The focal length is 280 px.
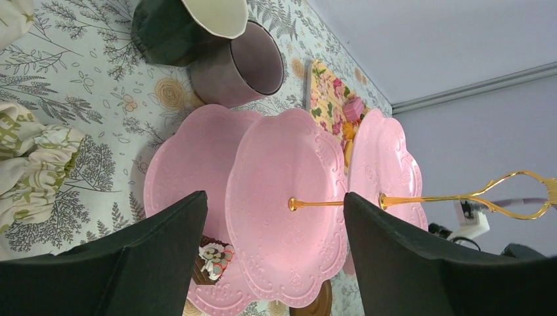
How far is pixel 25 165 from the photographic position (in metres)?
0.205

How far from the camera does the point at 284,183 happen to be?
29.2cm

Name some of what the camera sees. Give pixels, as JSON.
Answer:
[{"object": "gold handle", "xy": [453, 195]}]

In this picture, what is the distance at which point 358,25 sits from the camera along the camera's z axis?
2.222 ft

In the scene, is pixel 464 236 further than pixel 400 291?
Yes

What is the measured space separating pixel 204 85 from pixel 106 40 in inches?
4.19

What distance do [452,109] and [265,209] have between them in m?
0.845

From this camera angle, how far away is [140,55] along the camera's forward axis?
0.308 m

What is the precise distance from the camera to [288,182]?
297 mm

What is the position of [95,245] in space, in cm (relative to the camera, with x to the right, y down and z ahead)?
(-5.1, 2.3, 7.7)

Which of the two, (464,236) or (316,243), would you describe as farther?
(464,236)

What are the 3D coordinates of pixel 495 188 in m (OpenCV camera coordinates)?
(0.571, 0.072, 0.739)

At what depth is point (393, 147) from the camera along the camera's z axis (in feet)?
0.850

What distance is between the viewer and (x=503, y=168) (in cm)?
74.1

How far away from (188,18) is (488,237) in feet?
2.753

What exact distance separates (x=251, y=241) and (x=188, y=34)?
193 millimetres

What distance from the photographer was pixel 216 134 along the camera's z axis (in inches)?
14.02

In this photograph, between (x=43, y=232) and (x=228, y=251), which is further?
(x=228, y=251)
